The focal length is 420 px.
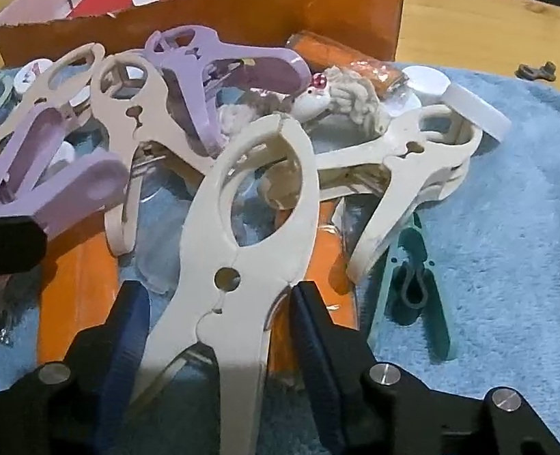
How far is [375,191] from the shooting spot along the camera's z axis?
0.526ft

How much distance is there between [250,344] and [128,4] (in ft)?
1.042

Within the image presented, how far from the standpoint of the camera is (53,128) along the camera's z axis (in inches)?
5.93

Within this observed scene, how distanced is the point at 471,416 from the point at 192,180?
128 millimetres

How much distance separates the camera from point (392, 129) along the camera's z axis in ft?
0.555

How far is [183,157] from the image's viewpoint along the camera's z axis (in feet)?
0.517

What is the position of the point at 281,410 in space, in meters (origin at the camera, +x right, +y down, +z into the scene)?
(0.002, 0.058, 0.126)

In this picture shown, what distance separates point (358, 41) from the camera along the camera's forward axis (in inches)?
9.19

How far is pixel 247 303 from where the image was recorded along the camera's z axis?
4.46 inches

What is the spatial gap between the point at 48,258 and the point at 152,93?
87mm

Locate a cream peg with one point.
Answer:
(254, 228)

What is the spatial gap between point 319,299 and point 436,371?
0.194ft

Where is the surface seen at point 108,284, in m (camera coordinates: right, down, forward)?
(-0.060, 0.021, 0.140)

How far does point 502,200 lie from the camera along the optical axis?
178 mm

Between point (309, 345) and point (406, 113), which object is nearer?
point (309, 345)

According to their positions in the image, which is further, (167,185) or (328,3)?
(328,3)

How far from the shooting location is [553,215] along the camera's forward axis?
0.563ft

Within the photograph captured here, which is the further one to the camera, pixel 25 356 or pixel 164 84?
pixel 164 84
